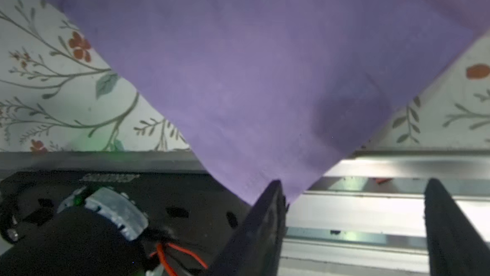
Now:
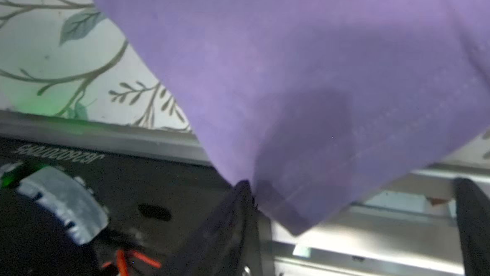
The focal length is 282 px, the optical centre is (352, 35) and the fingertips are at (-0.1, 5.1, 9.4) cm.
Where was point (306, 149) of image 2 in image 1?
[272, 152]
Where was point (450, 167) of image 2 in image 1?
[377, 153]
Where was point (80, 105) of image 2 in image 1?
[117, 141]
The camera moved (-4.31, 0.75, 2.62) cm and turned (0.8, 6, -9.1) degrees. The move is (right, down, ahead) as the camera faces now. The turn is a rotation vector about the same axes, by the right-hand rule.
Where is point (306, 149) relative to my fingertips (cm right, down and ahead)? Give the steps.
Same point in image 1: (272, 152)
Lens distortion: small
With the camera's turn undone = (272, 152) rotated by (-0.8, -6, 9.1) degrees = (220, 144)
Disparity in x = 220 - 306 = -86 px
Pixels from centre = 220 - 352 = -132 px
Depth = (focal length * move right - pixels from centre * move ahead) / disparity = (282 * (-4.31) - (-132) * 2.62) / (-86) = (-1215.42 - (-345.84)) / (-86) = -869.58 / (-86) = 10.1 cm
Right of the camera ~ -1.7 cm
Down from the camera ~ 3.8 cm
From the fingertips = (right, down, depth) - fingertips = (-1.7, 3.8, 10.1) - (-0.1, 5.1, 9.4) = (-1.6, -1.3, 0.7) cm
Would closing now pinch that exact spot? maybe
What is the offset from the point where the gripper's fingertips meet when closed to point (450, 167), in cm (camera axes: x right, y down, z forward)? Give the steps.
Same point in image 1: (377, 153)
Lens distortion: small
With the camera's turn undone = (377, 153) rotated by (-0.8, -6, 9.1) degrees = (328, 158)
Disparity in x = 328 - 450 = -122 px
Pixels from centre = 328 - 352 = -24 px
Depth = (focal length * move right - pixels from centre * move ahead) / disparity = (282 * (-4.31) - (-24) * 2.62) / (-122) = (-1215.42 - (-62.88)) / (-122) = -1152.54 / (-122) = 9.4 cm
Right of the camera ~ 3.3 cm
Down from the camera ~ 4.2 cm
From the fingertips = (right, down, depth) - fingertips = (3.3, 4.2, 9.4) - (-0.1, 5.1, 9.4) = (3.4, -0.9, 0.0) cm
Would closing now pinch that exact spot? maybe
